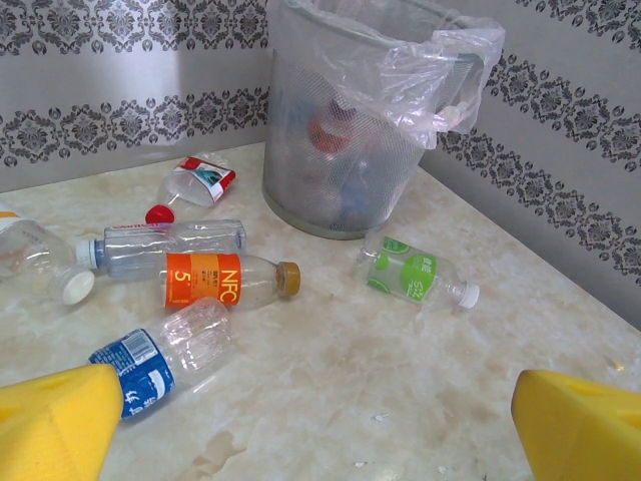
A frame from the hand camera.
> If a plan requires the orange NFC bottle seen at [225, 281] to be left of the gripper in the camera view, is that requirement met?
yes
> If I'm facing the camera, should I look to my right or left of the green-label bottle seen at [411, 276] to find the white cap seen at [78, 286]?
right
> Were the wrist camera rolled upside down about its lens axis, would the white cap seen at [78, 286] show up to the left or right of the green-label bottle seen at [411, 276]?
right
